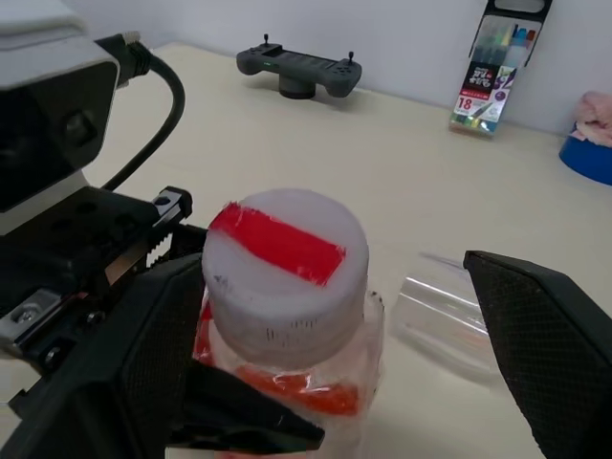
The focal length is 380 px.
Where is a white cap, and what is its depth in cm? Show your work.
Position in the image: (281, 320)
Endpoints: (206, 279), (366, 279)
Apparent size = 366 − 206 = 160 px
Physical size ≈ 3.8 cm
Depth = focal length × physical size ÷ apparent size = 380 × 3.8 ÷ 160 = 9.0 cm
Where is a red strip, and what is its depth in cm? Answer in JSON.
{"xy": [288, 248], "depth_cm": 9.2}
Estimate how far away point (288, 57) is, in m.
0.640
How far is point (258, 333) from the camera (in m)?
0.088
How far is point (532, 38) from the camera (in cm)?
52.3
